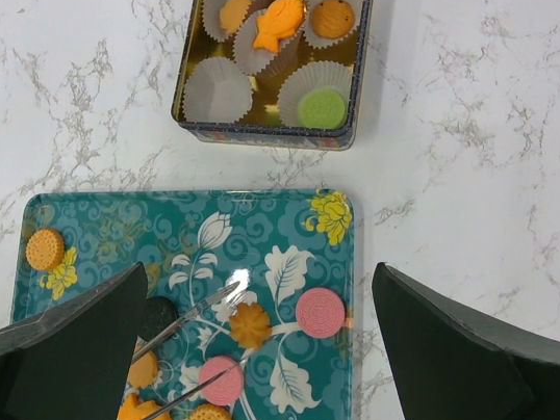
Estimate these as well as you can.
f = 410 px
Working leftmost-first in the camera view, which should be grasped before the other, the white paper cup near (x=217, y=90) or the green cookie near (x=321, y=109)?
Answer:
the white paper cup
Name the side of the green cookie near (x=321, y=109) where the white paper cup near (x=217, y=90) is, right or left.
Answer:
left
For a loop over y counting down from height-1 in top-left-origin pixel coordinates, which is reached first, the orange cookie near (x=46, y=248) or the white paper cup near (x=217, y=90)?
Answer:
the orange cookie
In a vertically flipped version of this photo, is the orange cookie near (x=46, y=248) on the right or left?
Answer:
left
